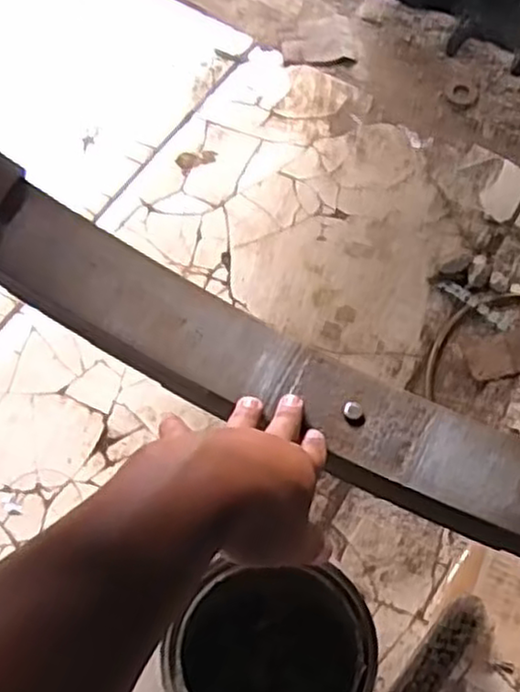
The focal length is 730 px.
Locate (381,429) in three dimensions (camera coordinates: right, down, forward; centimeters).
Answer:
(7.9, 5.4, 46.6)

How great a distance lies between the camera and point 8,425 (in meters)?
0.75

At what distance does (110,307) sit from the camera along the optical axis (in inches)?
18.76

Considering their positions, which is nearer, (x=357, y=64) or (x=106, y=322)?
(x=106, y=322)

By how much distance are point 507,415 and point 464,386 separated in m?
0.05

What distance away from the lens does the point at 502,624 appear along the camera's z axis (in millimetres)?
636

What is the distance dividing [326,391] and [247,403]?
5.5cm

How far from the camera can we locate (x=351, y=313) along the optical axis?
0.80 m

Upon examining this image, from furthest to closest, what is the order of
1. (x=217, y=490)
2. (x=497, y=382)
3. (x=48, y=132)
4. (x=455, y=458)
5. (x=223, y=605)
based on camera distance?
(x=48, y=132), (x=497, y=382), (x=223, y=605), (x=455, y=458), (x=217, y=490)

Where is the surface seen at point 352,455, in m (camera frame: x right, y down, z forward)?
(0.059, 0.070, 0.458)

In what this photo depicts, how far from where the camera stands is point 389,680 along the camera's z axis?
0.61m

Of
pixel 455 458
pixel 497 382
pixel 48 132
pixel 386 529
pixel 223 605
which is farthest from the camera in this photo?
pixel 48 132

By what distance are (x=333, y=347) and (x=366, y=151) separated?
271 millimetres

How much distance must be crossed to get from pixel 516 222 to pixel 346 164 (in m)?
0.21

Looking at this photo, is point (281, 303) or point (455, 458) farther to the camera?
point (281, 303)

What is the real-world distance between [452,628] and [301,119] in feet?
2.07

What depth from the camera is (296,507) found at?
34.0 cm

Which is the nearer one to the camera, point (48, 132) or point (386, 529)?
point (386, 529)

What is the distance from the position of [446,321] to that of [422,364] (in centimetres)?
5.8

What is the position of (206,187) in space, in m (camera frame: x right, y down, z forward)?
(-0.061, -0.183, 0.890)

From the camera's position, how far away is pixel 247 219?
2.841 ft

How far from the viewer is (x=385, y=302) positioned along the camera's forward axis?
807 millimetres

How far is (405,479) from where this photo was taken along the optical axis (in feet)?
1.48
